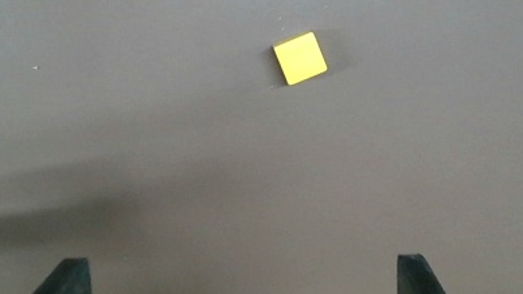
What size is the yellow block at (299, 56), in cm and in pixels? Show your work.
Real size ≈ 5.6 cm
Edges: (292, 37), (308, 78)
Apparent size = √((308 − 292)² + (78 − 37)²) = 44 px
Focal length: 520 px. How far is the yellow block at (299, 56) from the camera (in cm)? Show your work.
Distance from the camera = focal length × real size ÷ apparent size = 520 × 5.6 ÷ 44 = 66.2 cm
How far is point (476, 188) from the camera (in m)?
0.696
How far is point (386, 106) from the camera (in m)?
0.679
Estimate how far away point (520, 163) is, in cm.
69.4
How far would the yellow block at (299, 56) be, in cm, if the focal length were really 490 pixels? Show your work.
Distance from the camera = focal length × real size ÷ apparent size = 490 × 5.6 ÷ 44 = 62.4 cm
